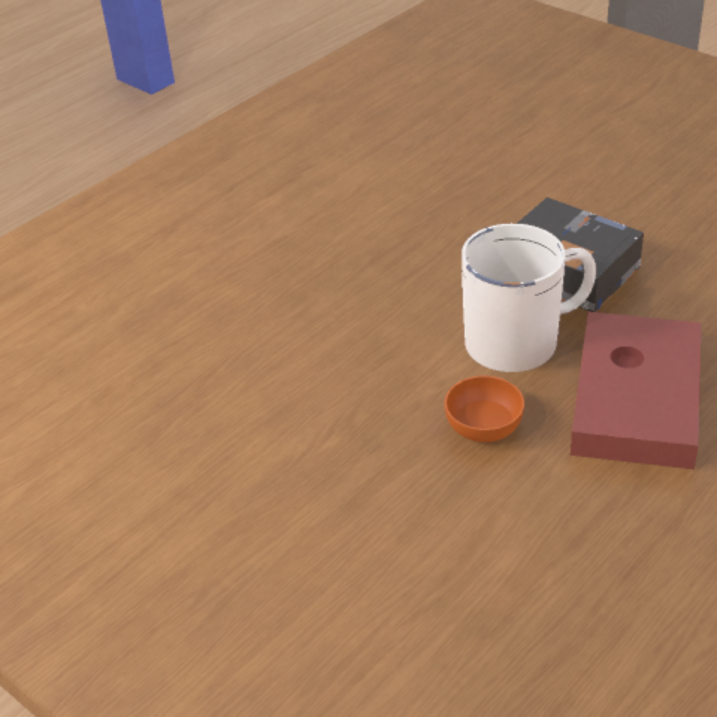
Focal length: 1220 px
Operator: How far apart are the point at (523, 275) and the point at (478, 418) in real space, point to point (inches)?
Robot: About 6.1 inches
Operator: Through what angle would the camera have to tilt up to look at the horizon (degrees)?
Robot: About 41 degrees
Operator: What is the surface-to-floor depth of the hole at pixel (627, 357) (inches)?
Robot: About 0.4 inches
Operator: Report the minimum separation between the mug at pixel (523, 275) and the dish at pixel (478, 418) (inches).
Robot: About 1.3 inches
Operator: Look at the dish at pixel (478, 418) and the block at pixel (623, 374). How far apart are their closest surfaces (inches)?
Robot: About 1.6 inches
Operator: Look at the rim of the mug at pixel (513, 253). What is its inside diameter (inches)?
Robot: About 3.2 inches
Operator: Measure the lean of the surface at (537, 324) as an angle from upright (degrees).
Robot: About 2 degrees
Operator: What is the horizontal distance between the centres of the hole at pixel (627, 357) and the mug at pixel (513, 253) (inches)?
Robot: About 4.3 inches
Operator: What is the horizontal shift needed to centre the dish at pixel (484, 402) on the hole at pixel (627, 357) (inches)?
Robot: About 5.2 inches
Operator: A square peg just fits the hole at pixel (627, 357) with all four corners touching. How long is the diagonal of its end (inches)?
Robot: About 1.1 inches
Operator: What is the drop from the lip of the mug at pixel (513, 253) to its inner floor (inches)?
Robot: About 3.7 inches
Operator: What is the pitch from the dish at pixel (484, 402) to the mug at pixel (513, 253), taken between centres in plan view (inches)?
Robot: About 4.3 inches
